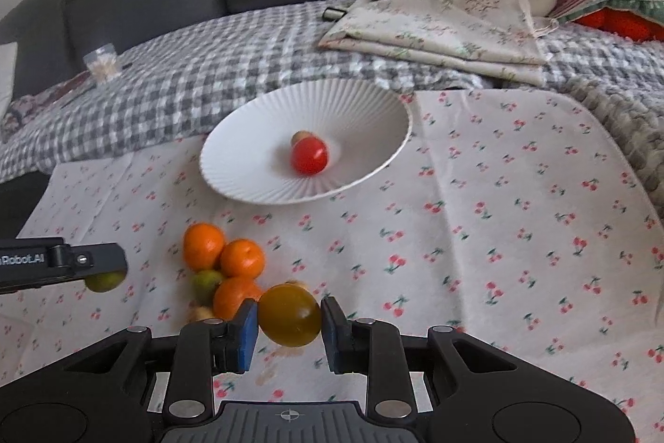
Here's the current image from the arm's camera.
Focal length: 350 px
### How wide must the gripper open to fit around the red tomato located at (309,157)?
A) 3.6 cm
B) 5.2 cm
A

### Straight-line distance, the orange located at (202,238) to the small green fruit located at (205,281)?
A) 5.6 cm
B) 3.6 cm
B

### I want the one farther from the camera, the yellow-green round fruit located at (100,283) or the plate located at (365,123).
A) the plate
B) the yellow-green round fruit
A

